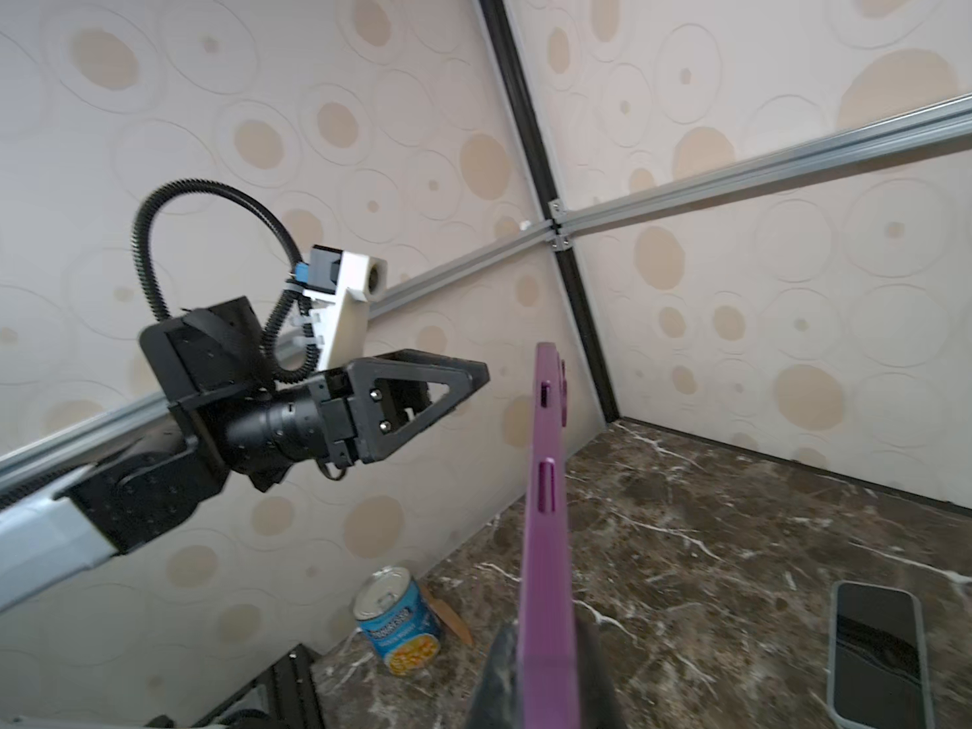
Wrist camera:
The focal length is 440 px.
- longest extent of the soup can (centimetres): 13.2
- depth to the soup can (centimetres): 57.2
